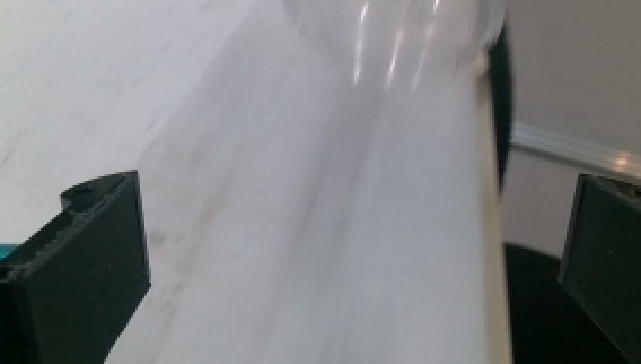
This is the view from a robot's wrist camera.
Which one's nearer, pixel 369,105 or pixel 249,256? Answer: Pixel 249,256
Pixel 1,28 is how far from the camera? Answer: Approx. 0.342 m
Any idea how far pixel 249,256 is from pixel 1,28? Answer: Approx. 0.261 m
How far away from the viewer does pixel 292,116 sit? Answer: Approx. 0.318 m
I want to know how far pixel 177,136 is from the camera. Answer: Approx. 0.291 m
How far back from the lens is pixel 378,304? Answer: Approx. 0.233 m
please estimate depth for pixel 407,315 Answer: Approx. 0.231 m
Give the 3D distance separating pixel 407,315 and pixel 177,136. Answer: Approx. 0.166 m
